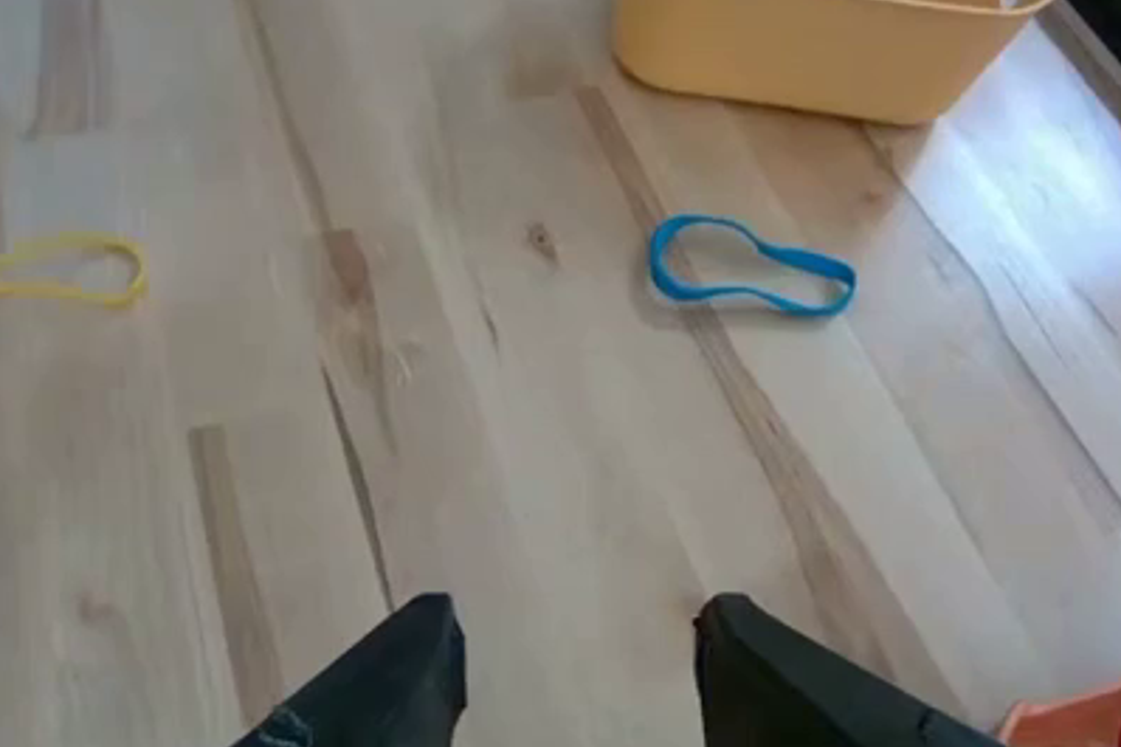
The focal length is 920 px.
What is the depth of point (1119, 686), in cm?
22.1
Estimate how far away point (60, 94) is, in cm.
32.6
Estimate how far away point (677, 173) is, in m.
0.336
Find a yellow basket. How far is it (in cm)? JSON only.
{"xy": [868, 52], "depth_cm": 32.0}
